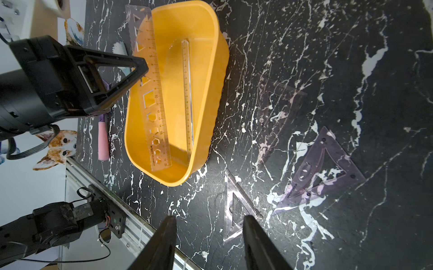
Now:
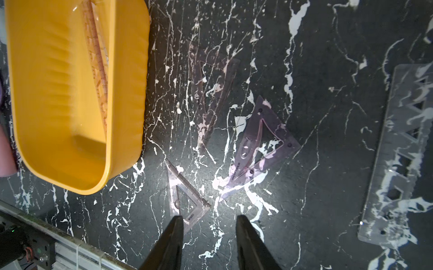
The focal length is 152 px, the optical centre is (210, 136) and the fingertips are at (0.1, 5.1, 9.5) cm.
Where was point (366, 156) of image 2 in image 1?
out of view
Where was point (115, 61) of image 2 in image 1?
[208, 91]
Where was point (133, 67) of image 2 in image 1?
[214, 94]
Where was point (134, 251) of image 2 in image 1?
[187, 240]
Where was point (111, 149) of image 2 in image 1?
[194, 156]
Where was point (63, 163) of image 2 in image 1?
[151, 159]
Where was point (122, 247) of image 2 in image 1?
[178, 234]
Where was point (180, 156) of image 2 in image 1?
[240, 168]
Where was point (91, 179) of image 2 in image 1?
[170, 175]
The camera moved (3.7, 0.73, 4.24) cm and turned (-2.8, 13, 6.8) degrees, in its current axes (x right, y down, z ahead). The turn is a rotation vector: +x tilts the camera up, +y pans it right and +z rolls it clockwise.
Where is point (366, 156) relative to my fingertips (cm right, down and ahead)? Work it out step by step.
In image 1: out of view, so can't triangulate
Depth ≈ 14.6 cm
Right of the camera ≈ 15.1 cm
Down from the camera ≈ 1.8 cm
Offset = (right, down, depth) - fingertips = (15.1, 1.8, 14.6) - (0.1, 5.1, 9.5) = (15.0, -3.3, 5.1) cm
Is that point where the fingertips would close? no
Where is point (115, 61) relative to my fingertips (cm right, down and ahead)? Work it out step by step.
In image 1: (208, 91)
Lens distortion: small
With the camera's turn undone = (208, 91) rotated by (2.8, -13, -6.8) degrees = (166, 84)
Parallax in x = 166 - 115 = 51 px
Pixels from centre = 166 - 210 = -44 px
Depth = (focal length × move right - pixels from centre × move ahead) / parallax = (152 × 3.7 - (-44) × 4.24) / 51 = (562.4 - (-186.56)) / 51 = 748.96 / 51 = 14.7 cm
Right of the camera ≈ -9.2 cm
Down from the camera ≈ -6.9 cm
Offset = (right, down, depth) - fingertips = (-9.2, -6.9, 14.7) - (0.1, 5.1, 9.5) = (-9.3, -12.0, 5.2) cm
Is that point where the fingertips would close? no
